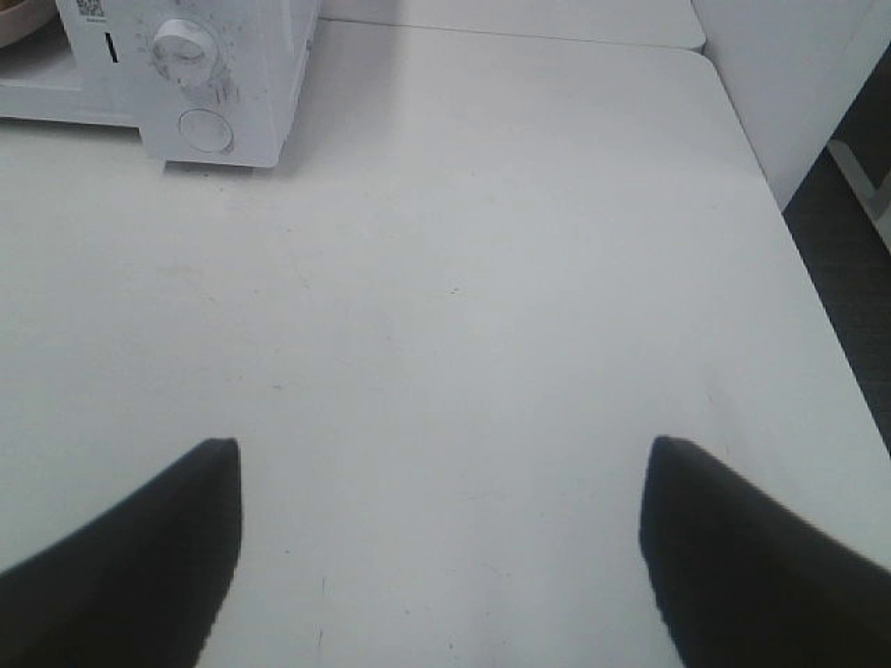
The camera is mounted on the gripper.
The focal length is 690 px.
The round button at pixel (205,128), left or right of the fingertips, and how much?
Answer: Approximately 16 cm left.
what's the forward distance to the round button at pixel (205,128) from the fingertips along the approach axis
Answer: Around 40 cm forward.
